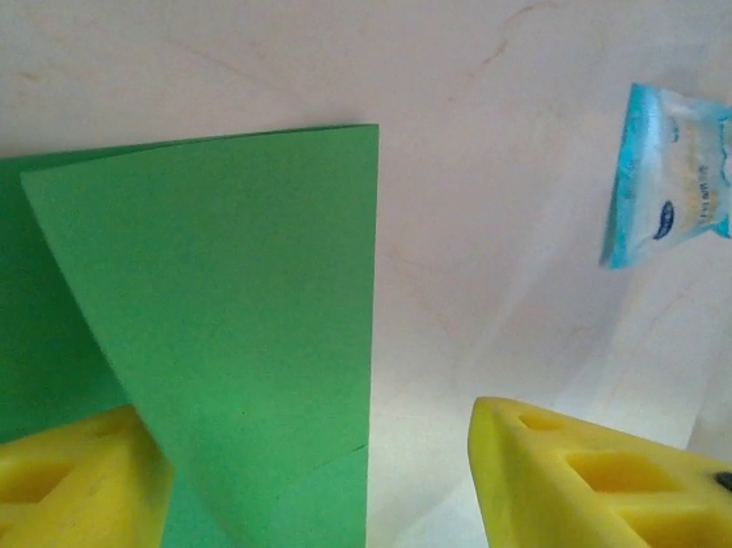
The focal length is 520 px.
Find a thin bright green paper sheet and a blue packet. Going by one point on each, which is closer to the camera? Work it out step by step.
Thin bright green paper sheet: pixel (215, 259), depth: about 11.0 cm
Blue packet: pixel (672, 195), depth: about 28.2 cm
Comparison: 11.0 < 28.2
Closer: thin bright green paper sheet
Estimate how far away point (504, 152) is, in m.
0.185
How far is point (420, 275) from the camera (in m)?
0.168
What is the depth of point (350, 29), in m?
0.127
